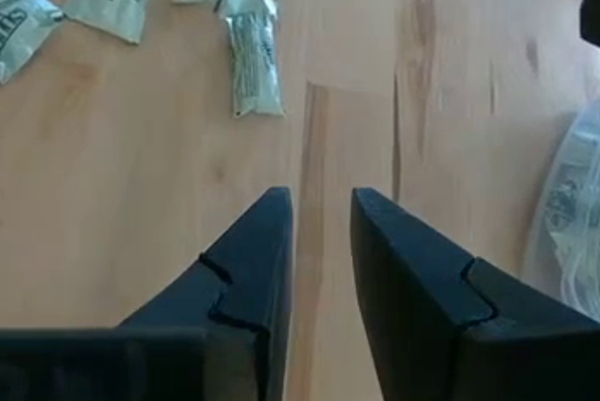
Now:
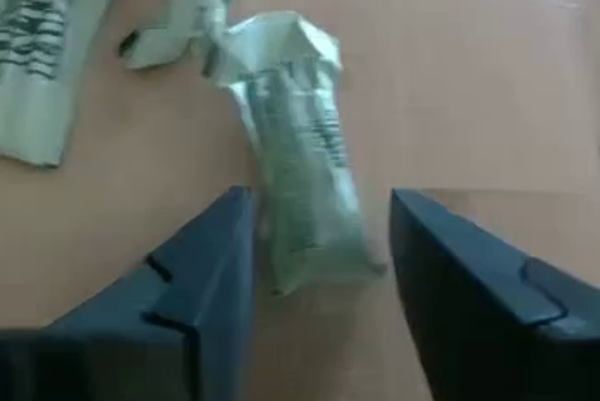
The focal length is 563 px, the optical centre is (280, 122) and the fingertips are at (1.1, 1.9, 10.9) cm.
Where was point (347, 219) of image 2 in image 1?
[272, 87]
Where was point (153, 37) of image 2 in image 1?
out of view
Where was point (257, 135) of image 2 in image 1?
[235, 43]
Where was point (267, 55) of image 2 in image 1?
[243, 6]
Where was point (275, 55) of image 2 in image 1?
[247, 7]
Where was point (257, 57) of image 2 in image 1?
[238, 6]
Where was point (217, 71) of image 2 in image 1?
[220, 11]
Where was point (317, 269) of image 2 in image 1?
[256, 106]
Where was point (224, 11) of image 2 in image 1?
out of view
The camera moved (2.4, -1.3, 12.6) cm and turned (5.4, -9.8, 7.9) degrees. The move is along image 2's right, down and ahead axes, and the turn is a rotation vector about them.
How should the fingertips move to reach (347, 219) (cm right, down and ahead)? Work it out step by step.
Same point in image 1: (272, 87)
Lens distortion: small
Corrected for the turn = (272, 87) rotated by (-5.4, 9.8, -7.9) degrees = (368, 135)
Parallax in y = 135 - 219 = -84 px
Pixels from centre = 135 - 122 = 13 px
Depth = (focal length * move down - pixels from centre * move ahead) / parallax = (563 * (-1.3) - 13 * 12.6) / (-84) = (-731.9 - 163.8) / (-84) = -895.7 / (-84) = 10.7 cm
Right of the camera = (x - centre x) * depth / focal length = (347 - 280) * 10.7 / 563 = 1.3 cm
Down from the camera = (y - centre y) * depth / focal length = (219 - 122) * 10.7 / 563 = 1.8 cm
From the fingertips = (right, down, depth) - fingertips = (1.3, 1.8, 10.7) - (1.1, 1.9, 10.9) = (0.2, -0.1, -0.2) cm
Between the fingers? yes
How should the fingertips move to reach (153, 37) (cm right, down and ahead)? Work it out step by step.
Same point in image 1: out of view, so can't triangulate
Depth by eye: about 11.7 cm
Right of the camera = (x - centre x) * depth / focal length = (153 - 280) * 11.7 / 563 = -2.6 cm
Down from the camera = (y - centre y) * depth / focal length = (37 - 122) * 11.7 / 563 = -1.8 cm
From the fingertips = (right, down, depth) - fingertips = (-2.6, -1.8, 11.7) - (1.1, 1.9, 10.9) = (-3.7, -3.7, 0.8) cm
Between the fingers? no
